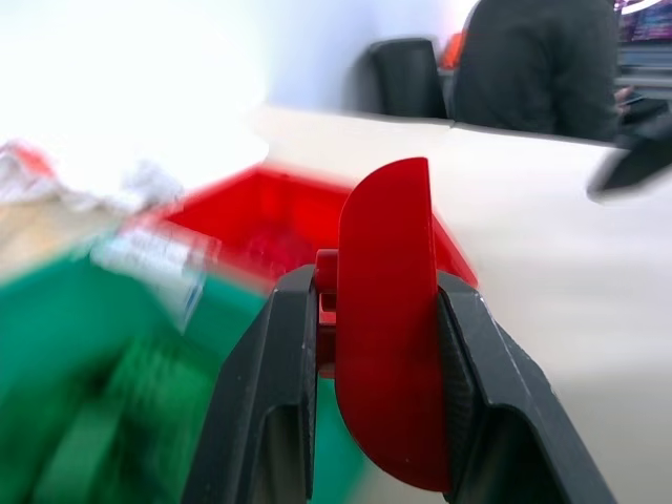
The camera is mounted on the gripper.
Q1. Give me the range from the camera to the spot at <240, 197>. I need it in cm. Round it.
A1. approximately 32 cm

Q2. Figure out whether the spot at <107, 268> or the spot at <502, 359> is nearer the camera.
A2. the spot at <502, 359>

Q3. Guess how far the spot at <111, 258> is from the lens. I need it in cm. Round it.
A3. approximately 21 cm

Q4. If I'm looking through this camera, how far away is the spot at <102, 167>, in cm? Round it.
A4. approximately 49 cm

Q5. Need the closer of the spot at <75, 411> and the spot at <449, 302> to the camera.
A5. the spot at <449, 302>

Q6. How far would I have to move to get from the spot at <502, 359> to the spot at <102, 167> in a straight line, in cm? Round it.
A6. approximately 54 cm

